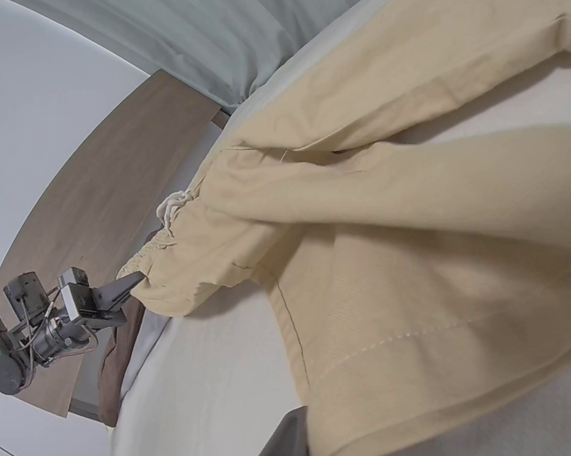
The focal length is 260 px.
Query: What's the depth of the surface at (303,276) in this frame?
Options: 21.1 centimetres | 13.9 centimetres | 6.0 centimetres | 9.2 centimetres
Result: 13.9 centimetres
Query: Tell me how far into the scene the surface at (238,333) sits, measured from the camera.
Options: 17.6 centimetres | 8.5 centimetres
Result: 17.6 centimetres
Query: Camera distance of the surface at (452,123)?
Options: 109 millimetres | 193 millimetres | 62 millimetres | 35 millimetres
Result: 109 millimetres
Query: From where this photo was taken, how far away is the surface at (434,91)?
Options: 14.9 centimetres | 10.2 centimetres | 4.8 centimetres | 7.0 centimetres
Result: 10.2 centimetres
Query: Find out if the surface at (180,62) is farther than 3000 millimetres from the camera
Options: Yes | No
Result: No
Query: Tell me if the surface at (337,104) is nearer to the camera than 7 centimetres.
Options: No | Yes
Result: No
